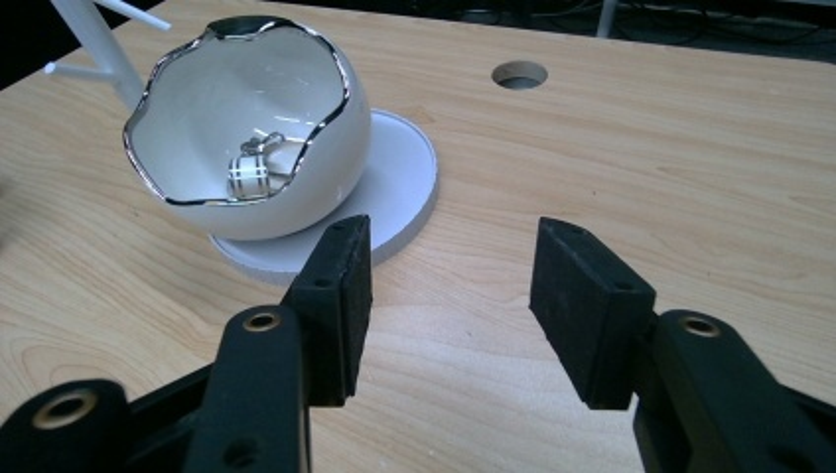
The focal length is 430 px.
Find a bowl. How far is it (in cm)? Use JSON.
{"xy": [245, 135], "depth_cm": 29.5}
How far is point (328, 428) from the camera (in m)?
0.209
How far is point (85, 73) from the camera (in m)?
0.269
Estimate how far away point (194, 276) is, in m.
0.279
